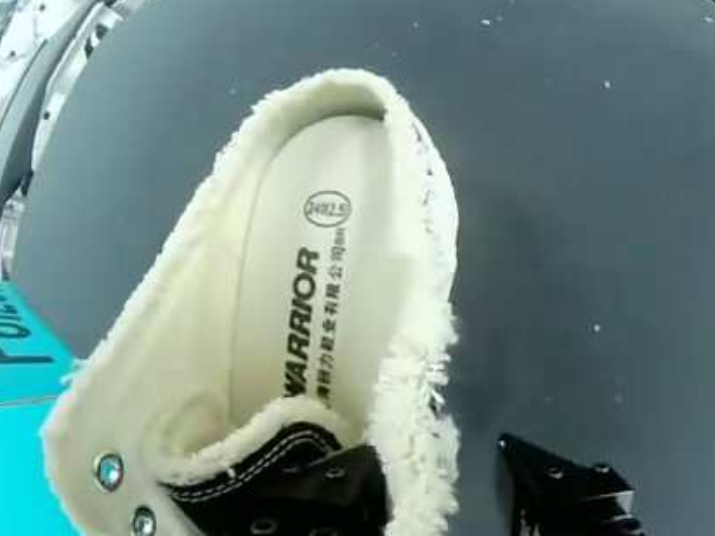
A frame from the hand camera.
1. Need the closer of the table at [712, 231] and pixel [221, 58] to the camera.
table at [712, 231]
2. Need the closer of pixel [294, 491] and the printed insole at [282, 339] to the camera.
pixel [294, 491]
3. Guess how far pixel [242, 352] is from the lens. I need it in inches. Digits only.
4.8
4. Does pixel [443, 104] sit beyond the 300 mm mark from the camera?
no
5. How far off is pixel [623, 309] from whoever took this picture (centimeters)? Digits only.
10.2
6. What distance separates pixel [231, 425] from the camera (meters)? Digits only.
0.120
